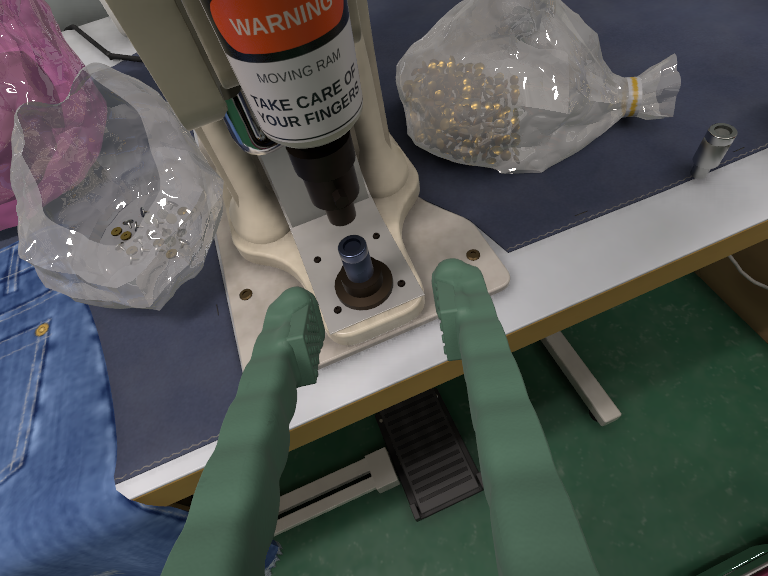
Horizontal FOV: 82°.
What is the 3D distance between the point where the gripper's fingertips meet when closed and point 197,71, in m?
0.118

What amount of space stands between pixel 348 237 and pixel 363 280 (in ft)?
0.094

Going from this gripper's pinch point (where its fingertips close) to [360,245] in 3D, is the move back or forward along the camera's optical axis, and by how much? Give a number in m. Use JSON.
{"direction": "forward", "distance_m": 0.083}

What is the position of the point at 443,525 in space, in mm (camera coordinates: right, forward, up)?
(120, 897, -479)

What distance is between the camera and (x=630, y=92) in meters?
0.346

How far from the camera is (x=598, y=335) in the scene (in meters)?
1.073

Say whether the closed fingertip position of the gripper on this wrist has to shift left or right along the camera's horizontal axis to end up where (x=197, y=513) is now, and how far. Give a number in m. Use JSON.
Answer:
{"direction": "left", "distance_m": 0.031}

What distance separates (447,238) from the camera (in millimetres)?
322

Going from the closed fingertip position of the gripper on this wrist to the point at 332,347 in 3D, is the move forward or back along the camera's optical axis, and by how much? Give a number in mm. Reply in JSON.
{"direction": "forward", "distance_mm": 112}

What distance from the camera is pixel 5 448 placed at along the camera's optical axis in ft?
0.921

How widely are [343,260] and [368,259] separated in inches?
0.59

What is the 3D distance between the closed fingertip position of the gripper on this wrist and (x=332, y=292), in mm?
120

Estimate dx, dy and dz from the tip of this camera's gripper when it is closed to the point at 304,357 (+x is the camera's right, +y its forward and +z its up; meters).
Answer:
(-0.022, -0.033, -0.015)

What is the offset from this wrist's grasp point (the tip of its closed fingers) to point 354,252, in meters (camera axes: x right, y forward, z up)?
(-0.014, 0.079, 0.027)

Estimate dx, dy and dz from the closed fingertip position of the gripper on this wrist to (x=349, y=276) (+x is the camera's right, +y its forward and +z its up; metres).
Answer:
(-0.018, 0.096, 0.014)

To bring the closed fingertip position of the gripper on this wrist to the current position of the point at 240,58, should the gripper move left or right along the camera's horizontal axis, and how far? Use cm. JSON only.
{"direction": "left", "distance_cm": 4.4}

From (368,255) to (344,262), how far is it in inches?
0.57

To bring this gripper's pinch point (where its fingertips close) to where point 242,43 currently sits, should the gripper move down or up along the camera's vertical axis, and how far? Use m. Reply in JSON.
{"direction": "up", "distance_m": 0.083}

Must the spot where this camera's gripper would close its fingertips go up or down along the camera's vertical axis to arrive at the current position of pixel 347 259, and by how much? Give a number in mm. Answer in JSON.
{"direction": "up", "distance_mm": 23}

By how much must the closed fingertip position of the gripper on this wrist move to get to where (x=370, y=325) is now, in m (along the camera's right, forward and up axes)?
(-0.006, 0.101, -0.017)
